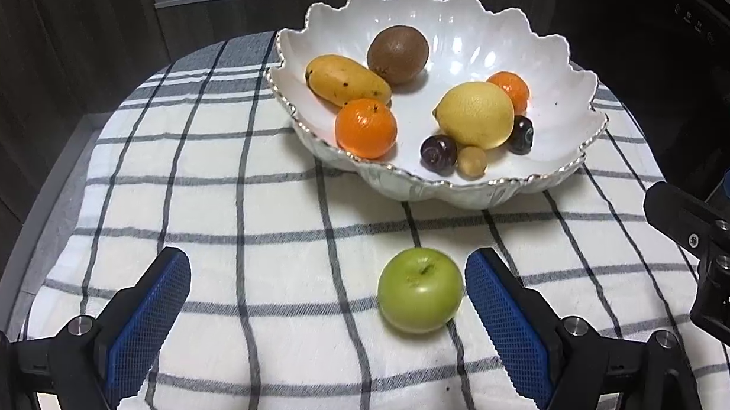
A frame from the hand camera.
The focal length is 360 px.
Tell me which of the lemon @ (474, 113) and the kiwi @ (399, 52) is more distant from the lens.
the kiwi

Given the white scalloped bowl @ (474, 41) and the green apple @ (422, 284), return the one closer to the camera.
the green apple

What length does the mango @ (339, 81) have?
8 centimeters

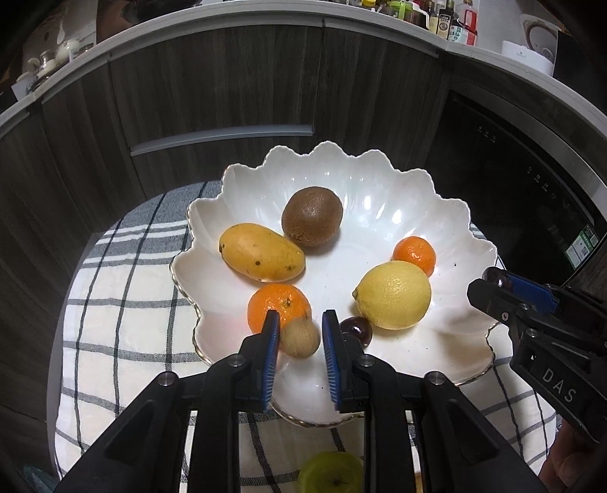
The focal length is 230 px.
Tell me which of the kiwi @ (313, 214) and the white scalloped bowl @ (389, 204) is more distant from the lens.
the white scalloped bowl

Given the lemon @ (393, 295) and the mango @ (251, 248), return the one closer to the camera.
the lemon

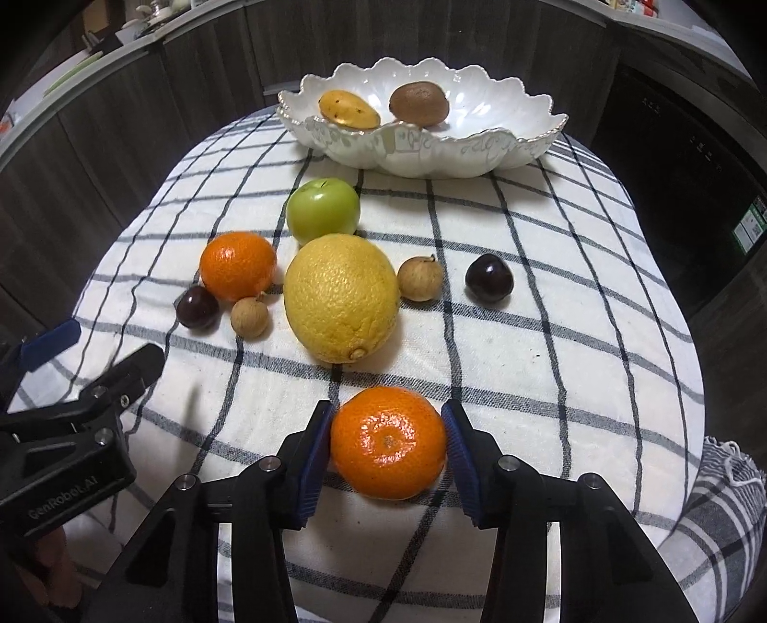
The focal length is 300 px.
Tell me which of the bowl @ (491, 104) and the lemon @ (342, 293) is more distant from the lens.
the bowl

